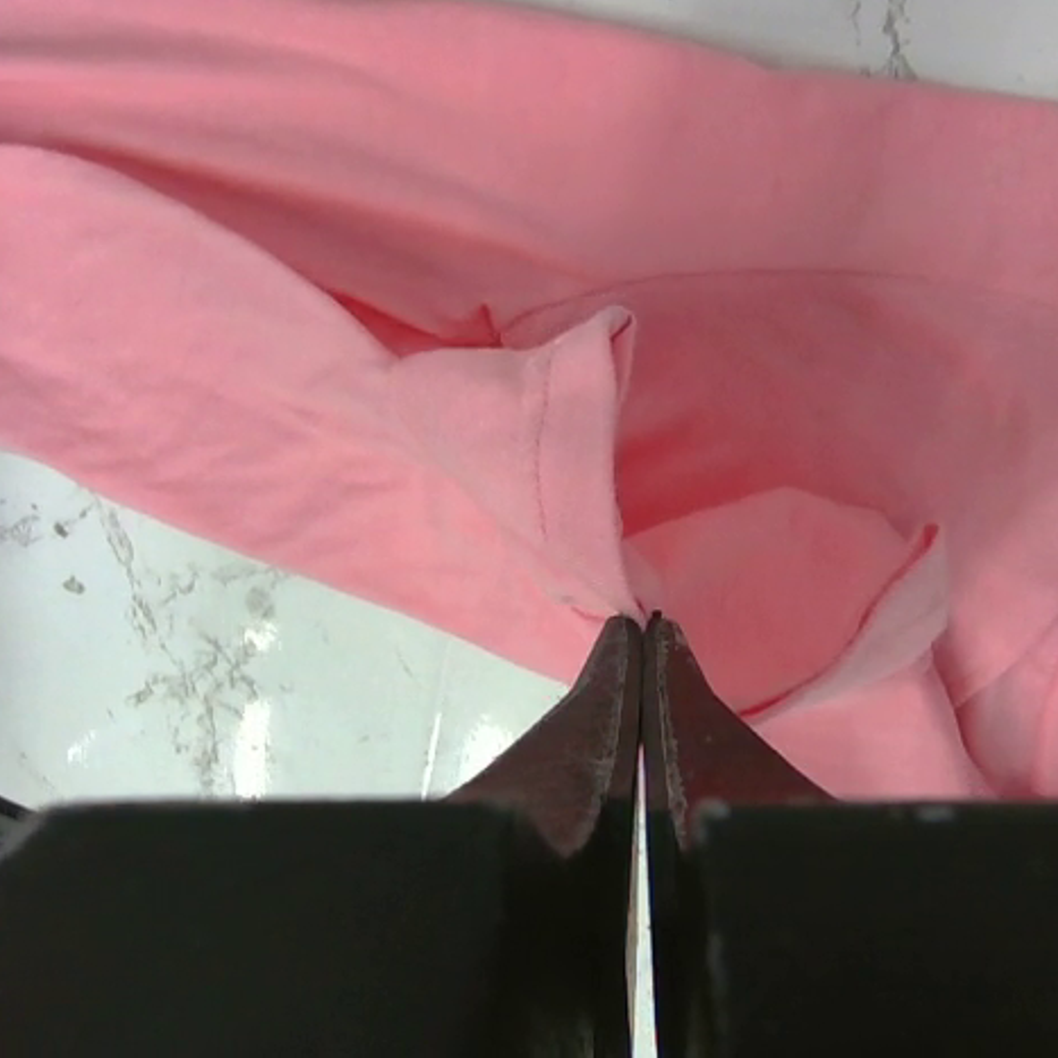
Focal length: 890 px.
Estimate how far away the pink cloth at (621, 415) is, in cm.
27.5
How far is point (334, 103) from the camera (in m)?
0.269
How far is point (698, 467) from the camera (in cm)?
27.5
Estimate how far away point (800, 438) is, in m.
0.265
